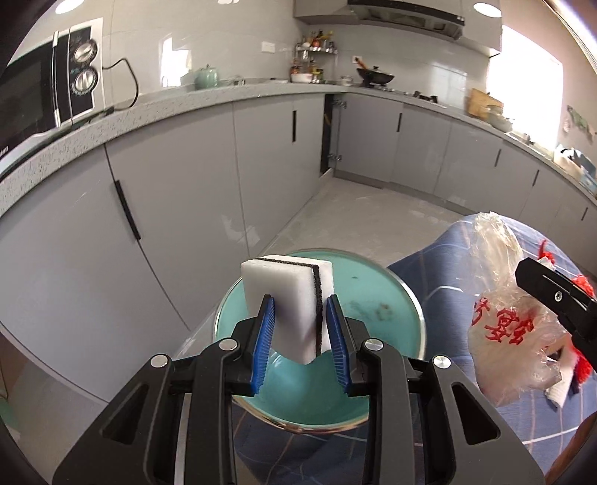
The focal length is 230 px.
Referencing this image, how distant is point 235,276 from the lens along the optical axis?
2.964ft

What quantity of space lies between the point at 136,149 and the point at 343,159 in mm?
1625

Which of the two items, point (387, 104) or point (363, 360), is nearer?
point (363, 360)

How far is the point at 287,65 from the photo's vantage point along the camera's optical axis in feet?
4.997

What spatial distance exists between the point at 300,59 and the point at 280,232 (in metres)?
1.625

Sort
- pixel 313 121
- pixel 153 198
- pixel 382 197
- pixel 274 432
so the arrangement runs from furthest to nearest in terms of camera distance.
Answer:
1. pixel 382 197
2. pixel 313 121
3. pixel 153 198
4. pixel 274 432

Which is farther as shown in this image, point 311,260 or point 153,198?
point 153,198

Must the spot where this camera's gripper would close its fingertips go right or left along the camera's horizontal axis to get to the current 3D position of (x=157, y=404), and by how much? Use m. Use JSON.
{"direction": "left", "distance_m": 0.040}

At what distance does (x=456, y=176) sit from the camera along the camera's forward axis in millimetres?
1389

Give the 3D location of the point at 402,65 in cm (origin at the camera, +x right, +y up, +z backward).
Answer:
(92.4, 160.4, -142.3)

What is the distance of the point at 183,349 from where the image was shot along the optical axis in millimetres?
683

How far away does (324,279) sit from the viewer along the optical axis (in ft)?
0.380

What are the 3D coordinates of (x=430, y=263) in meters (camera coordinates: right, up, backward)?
(0.186, -0.026, -0.286)

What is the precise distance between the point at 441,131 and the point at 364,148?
2.027 ft

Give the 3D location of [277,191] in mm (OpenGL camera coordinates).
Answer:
(-93, 239, -1012)

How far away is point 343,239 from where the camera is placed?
1266 millimetres

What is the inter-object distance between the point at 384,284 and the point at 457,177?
1658 millimetres

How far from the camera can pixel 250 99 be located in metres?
0.608

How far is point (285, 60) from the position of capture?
147.2cm

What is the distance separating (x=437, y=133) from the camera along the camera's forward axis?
1282 millimetres

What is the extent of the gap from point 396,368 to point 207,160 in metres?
0.629

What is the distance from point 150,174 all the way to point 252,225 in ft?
1.680

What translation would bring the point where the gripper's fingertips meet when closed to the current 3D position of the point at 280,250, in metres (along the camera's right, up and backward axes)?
(-0.091, 0.010, -1.043)

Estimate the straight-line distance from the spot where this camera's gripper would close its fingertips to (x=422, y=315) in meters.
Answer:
0.164

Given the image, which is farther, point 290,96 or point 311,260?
point 290,96

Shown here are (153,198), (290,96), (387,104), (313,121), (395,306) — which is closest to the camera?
(395,306)

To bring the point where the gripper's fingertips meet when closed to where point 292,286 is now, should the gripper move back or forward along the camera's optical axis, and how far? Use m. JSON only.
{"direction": "back", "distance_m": 0.021}
